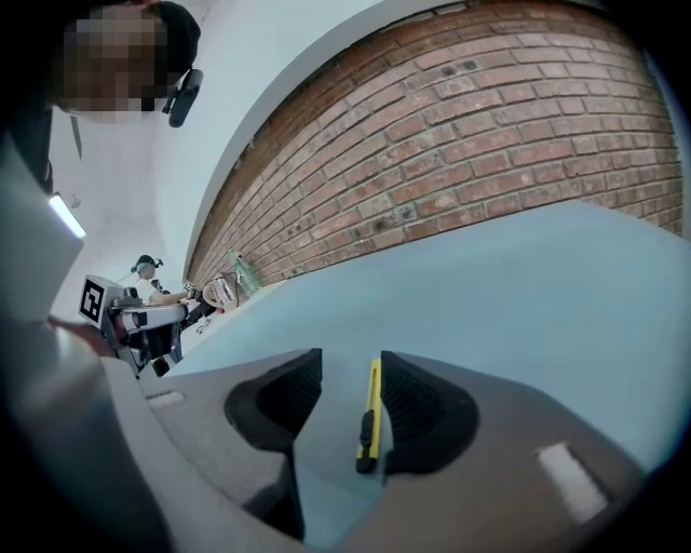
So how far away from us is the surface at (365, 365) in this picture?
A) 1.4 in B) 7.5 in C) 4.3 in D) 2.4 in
B)
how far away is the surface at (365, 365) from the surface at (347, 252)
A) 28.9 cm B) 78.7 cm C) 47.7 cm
C)
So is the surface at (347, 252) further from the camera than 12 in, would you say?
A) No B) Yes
B)
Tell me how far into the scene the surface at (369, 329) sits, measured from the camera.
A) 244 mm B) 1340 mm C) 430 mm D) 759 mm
A)
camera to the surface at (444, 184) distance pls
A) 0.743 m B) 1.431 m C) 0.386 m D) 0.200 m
C)
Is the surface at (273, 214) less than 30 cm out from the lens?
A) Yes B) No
B)
